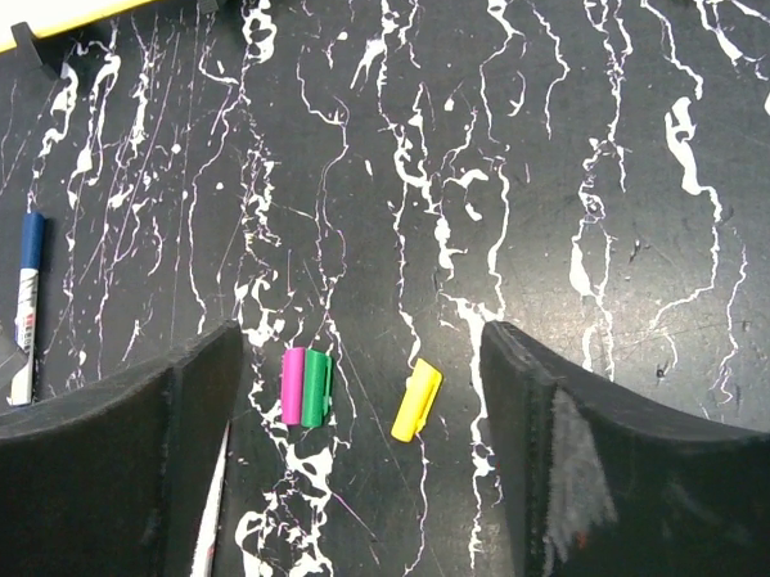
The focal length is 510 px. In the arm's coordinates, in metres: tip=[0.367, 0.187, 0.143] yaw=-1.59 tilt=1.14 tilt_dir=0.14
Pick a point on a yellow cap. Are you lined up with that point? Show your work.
Yellow cap: pixel (426, 381)
Going straight down, the gripper lands at: (444, 358)
Error right in the image ≈ -0.008 m
Error up in the image ≈ -0.012 m
Image right, in the arm's axes = (cos(yaw), sin(yaw)) = (cos(-1.59), sin(-1.59)) = (-0.019, -1.000)
Image up, in the arm's axes = (-sin(yaw), cos(yaw)) = (1.000, -0.019)
Move = error right × image right + error up × image up = -0.008 × (-0.019, -1.000) + (-0.012) × (1.000, -0.019) = (-0.012, 0.008) m
Goal = tip + move = (0.367, 0.187) + (-0.012, 0.008) = (0.355, 0.195) m
Distance to move = √((-0.012)² + 0.008²) = 0.014 m
Lined up (within 0.02 m)? 0.014 < 0.02, so yes
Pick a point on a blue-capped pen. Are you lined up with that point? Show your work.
Blue-capped pen: pixel (34, 220)
Going straight down, the gripper lands at: (444, 358)
Error right in the image ≈ -0.289 m
Error up in the image ≈ 0.102 m
Image right, in the arm's axes = (cos(yaw), sin(yaw)) = (cos(-1.59), sin(-1.59)) = (-0.019, -1.000)
Image up, in the arm's axes = (-sin(yaw), cos(yaw)) = (1.000, -0.019)
Move = error right × image right + error up × image up = -0.289 × (-0.019, -1.000) + 0.102 × (1.000, -0.019) = (0.107, 0.287) m
Goal = tip + move = (0.367, 0.187) + (0.107, 0.287) = (0.474, 0.474) m
Distance to move = √(0.107² + 0.287²) = 0.306 m
Lined up (within 0.02 m)? 0.306 ≥ 0.02, so no
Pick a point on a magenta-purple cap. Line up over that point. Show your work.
Magenta-purple cap: pixel (293, 357)
Going straight down, the gripper lands at: (444, 358)
Error right in the image ≈ -0.083 m
Error up in the image ≈ 0.001 m
Image right, in the arm's axes = (cos(yaw), sin(yaw)) = (cos(-1.59), sin(-1.59)) = (-0.019, -1.000)
Image up, in the arm's axes = (-sin(yaw), cos(yaw)) = (1.000, -0.019)
Move = error right × image right + error up × image up = -0.083 × (-0.019, -1.000) + 0.001 × (1.000, -0.019) = (0.003, 0.083) m
Goal = tip + move = (0.367, 0.187) + (0.003, 0.083) = (0.370, 0.270) m
Distance to move = √(0.003² + 0.083²) = 0.083 m
Lined up to begin with (within 0.02 m)? 0.083 ≥ 0.02, so no
